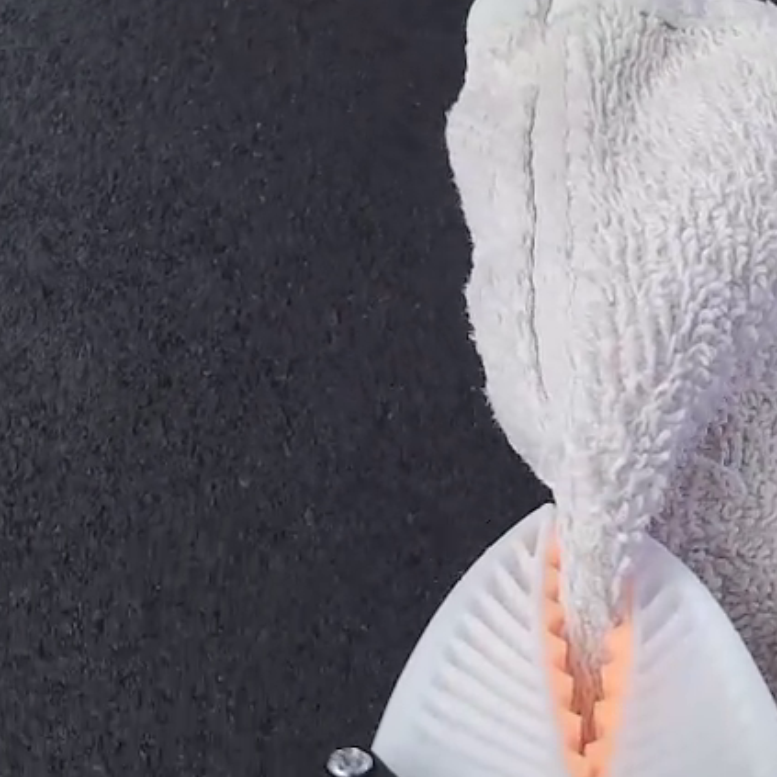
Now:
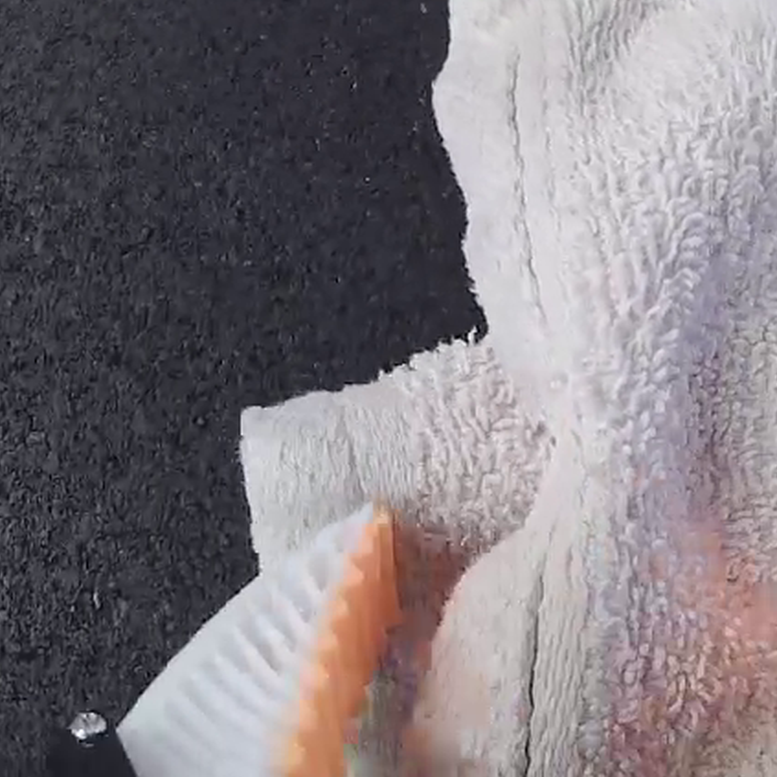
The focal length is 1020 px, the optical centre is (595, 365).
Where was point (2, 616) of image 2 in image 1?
out of view
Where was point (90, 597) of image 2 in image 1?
out of view
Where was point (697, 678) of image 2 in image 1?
out of view
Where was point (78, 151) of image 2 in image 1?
[209, 732]
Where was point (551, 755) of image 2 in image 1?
out of view
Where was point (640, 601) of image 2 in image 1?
out of view
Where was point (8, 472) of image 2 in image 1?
out of view
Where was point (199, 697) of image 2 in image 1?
on the gripper
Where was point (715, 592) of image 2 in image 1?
out of view
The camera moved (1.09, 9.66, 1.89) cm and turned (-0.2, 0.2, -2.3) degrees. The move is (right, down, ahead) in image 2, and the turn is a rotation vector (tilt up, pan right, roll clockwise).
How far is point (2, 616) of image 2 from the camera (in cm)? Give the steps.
Same point in image 1: out of view, so can't triangulate
Depth ≈ 11.8 cm
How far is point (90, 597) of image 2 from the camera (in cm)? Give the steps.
Same point in image 1: out of view, so can't triangulate
Depth ≈ 12.1 cm
